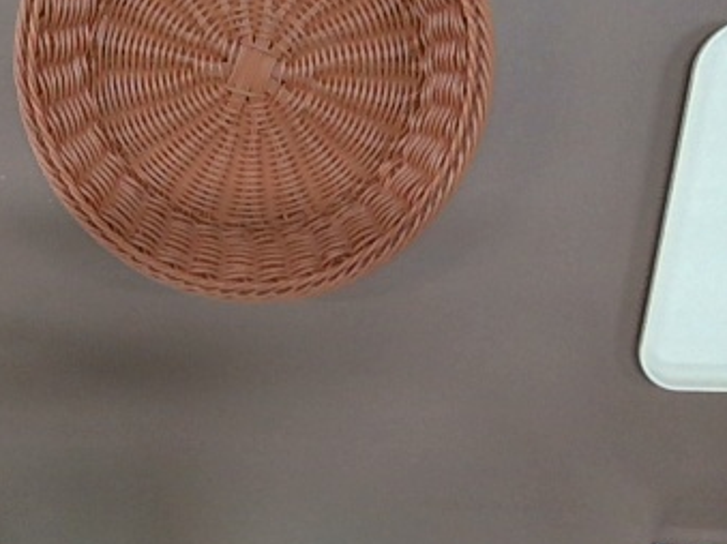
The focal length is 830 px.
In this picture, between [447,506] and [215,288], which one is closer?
[215,288]

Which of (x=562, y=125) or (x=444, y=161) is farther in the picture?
(x=562, y=125)

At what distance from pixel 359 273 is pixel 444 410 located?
0.161 m

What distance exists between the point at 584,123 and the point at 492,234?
0.097 metres

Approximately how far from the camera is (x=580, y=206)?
618mm

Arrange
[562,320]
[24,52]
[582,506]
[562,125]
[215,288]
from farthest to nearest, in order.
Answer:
1. [582,506]
2. [562,320]
3. [562,125]
4. [215,288]
5. [24,52]

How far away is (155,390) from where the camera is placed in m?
0.625

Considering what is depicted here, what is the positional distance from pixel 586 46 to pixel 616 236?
13.7 centimetres

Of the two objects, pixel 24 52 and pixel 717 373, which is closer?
pixel 24 52

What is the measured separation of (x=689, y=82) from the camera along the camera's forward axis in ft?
1.967

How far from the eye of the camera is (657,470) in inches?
27.05

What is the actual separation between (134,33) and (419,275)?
26.2 centimetres

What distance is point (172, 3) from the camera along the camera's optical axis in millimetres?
540

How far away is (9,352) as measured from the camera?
604 mm

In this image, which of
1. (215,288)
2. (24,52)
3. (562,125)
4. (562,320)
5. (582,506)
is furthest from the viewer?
(582,506)

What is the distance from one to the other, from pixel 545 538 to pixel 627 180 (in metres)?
0.296

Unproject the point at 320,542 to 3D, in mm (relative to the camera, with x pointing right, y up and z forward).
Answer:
(-36, -224, 677)

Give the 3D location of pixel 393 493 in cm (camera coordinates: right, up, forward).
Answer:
(2.3, -17.9, 67.0)

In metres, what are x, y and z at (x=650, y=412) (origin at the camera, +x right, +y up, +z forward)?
(0.220, -0.110, 0.671)

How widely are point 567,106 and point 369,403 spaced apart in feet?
0.848

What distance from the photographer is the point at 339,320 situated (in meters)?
0.624

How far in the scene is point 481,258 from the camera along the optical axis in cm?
62.2

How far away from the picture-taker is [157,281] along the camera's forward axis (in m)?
0.545
